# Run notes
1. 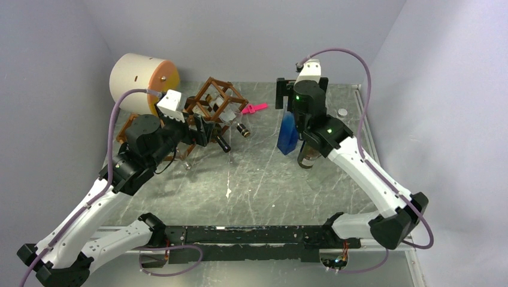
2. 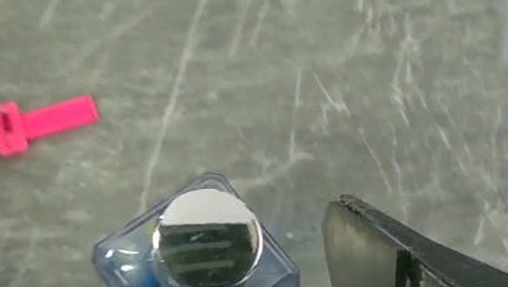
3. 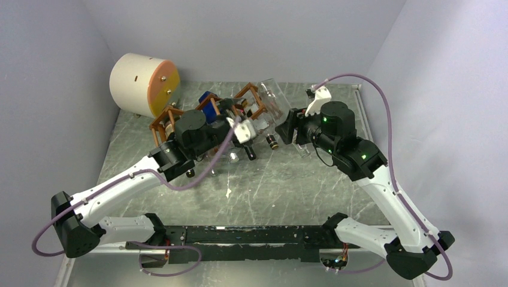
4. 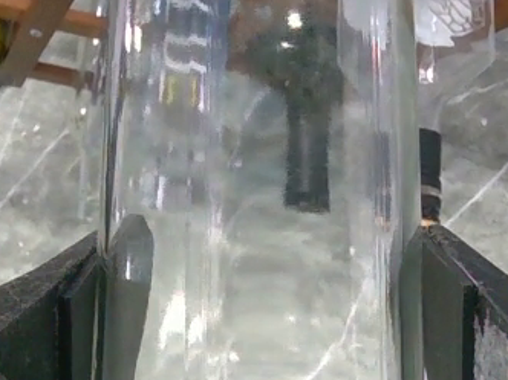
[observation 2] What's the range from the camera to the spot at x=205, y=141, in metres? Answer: 0.550 metres
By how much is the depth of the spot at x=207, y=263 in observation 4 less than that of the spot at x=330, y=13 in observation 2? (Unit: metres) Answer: 0.521 metres
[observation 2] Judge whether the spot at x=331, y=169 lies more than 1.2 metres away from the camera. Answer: no
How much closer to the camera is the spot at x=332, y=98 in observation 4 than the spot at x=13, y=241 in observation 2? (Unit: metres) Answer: 0.358 metres
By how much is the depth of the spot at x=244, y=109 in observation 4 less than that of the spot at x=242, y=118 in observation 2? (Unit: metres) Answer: 0.446 metres
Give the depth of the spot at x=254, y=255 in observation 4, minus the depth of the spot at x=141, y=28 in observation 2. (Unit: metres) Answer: -0.477 metres
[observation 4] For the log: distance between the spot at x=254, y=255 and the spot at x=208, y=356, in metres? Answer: 0.019 metres
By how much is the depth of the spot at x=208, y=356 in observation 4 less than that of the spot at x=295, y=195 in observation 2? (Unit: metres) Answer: 0.421 metres
